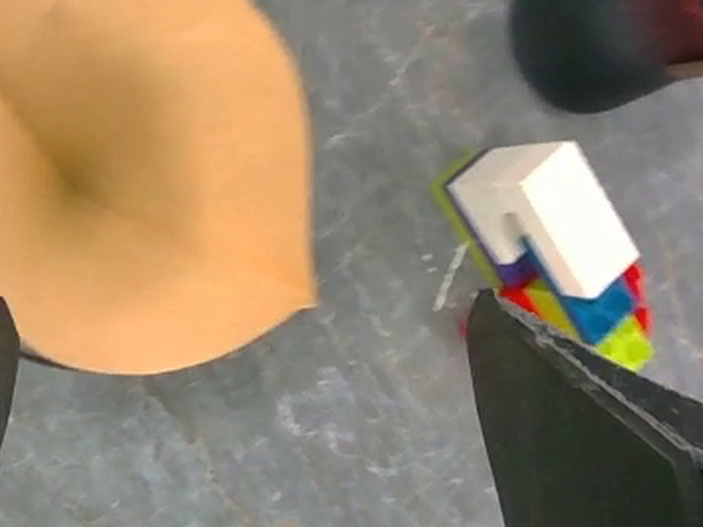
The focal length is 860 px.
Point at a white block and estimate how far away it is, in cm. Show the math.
Location: (525, 195)
Opposite edges: (501, 148), (587, 296)
Span in pixels = sqrt((587 - 501)**2 + (296 - 148)**2) = 171 px
True span ~ 7.8 cm
Distance = focal length * true span / span in pixels = 860 * 7.8 / 171 = 39.2 cm
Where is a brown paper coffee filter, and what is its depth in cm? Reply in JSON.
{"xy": [122, 146], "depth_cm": 26.5}
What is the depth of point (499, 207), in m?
0.392
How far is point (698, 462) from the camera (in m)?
0.078
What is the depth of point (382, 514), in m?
0.431
